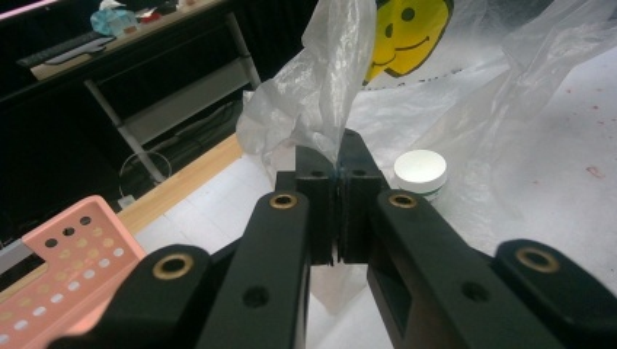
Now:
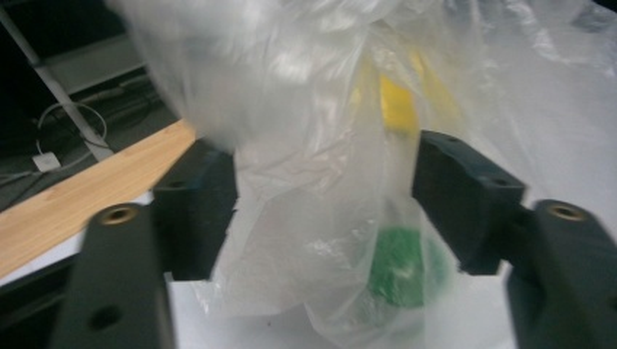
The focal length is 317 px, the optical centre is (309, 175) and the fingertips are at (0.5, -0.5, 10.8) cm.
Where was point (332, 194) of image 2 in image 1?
[339, 117]
